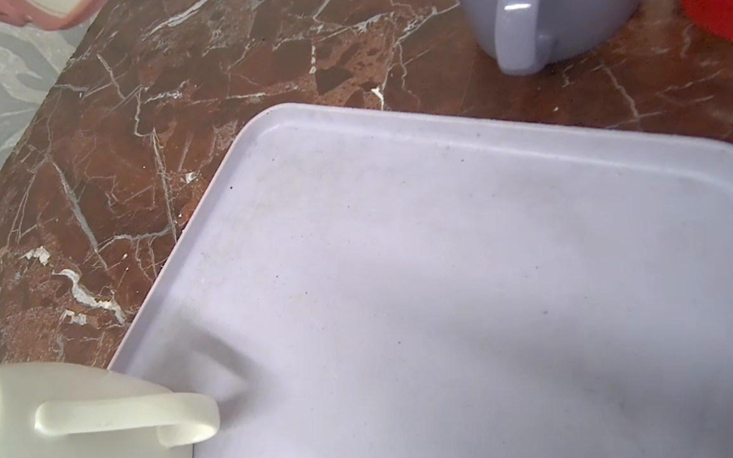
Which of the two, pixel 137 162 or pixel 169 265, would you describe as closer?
pixel 169 265

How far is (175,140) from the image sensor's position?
0.350 m

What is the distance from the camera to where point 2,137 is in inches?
21.05

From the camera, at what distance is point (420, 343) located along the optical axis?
20.4 cm

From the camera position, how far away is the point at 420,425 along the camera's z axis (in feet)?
0.618

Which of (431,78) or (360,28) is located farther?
(360,28)

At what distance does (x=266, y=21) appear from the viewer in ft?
1.230

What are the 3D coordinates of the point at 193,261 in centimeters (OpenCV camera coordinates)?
(-11.9, 2.1, 27.6)

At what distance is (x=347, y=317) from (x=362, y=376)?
2.9 cm

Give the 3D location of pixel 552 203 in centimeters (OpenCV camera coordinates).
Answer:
(7.7, -1.0, 21.5)

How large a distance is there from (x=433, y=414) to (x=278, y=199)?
150 mm

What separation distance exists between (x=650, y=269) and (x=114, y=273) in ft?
1.054

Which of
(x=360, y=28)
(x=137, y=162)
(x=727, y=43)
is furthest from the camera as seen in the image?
(x=137, y=162)

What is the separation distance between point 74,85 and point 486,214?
0.524 meters

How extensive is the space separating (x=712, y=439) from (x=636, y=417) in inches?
0.72

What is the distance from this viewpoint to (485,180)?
0.231 meters

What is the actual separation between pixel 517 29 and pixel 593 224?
80 mm

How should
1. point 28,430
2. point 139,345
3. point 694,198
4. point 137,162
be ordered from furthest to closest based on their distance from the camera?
point 137,162, point 139,345, point 694,198, point 28,430

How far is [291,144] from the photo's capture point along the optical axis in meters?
0.290

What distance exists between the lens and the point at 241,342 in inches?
9.23

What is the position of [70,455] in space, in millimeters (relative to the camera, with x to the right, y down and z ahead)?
(-121, 88, 150)

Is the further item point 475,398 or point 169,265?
point 169,265

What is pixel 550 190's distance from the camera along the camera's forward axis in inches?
8.58
